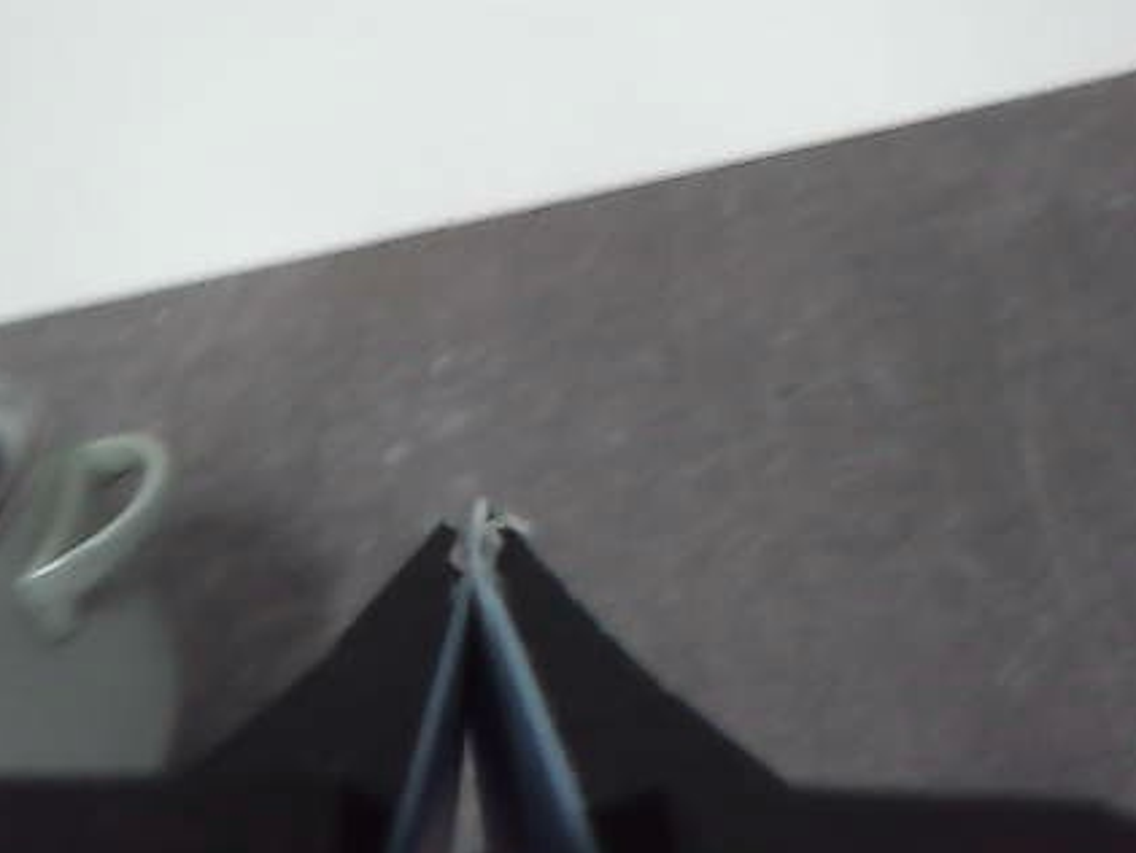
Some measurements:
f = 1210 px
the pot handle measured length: 0.072 m.
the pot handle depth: 0.350 m.
